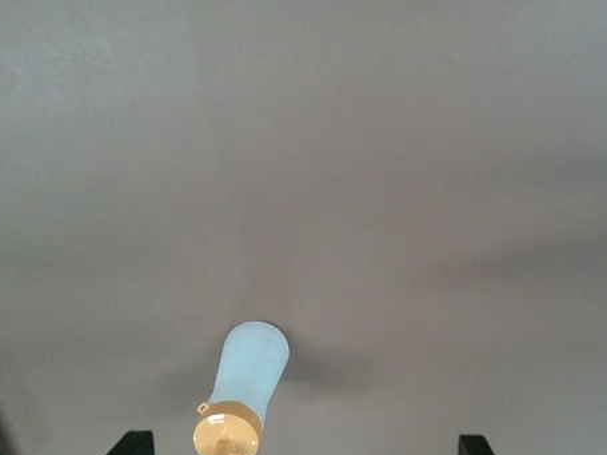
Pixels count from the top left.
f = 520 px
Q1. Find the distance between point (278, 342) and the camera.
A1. Approximately 54.4 centimetres.

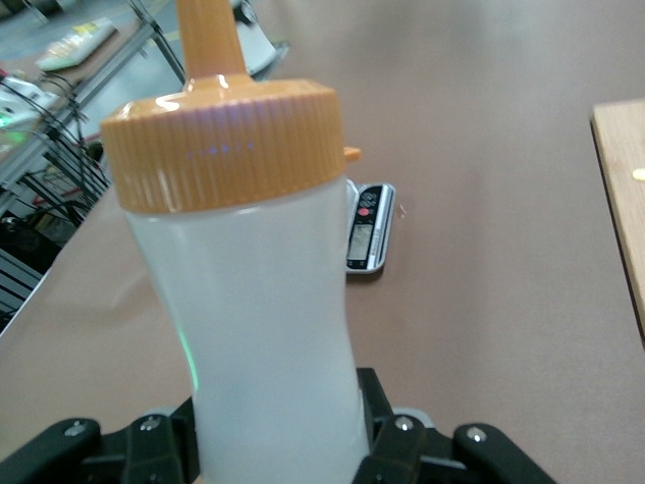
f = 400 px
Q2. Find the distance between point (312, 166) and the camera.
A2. Approximately 7.7 centimetres.

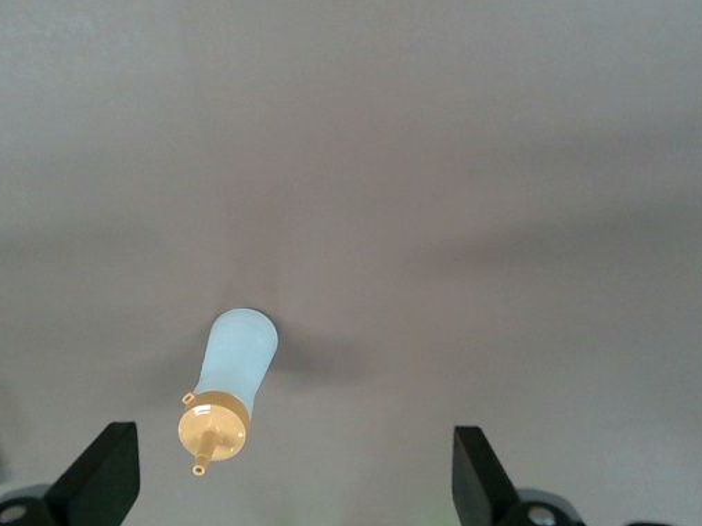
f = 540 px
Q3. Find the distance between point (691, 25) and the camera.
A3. Approximately 47.2 centimetres.

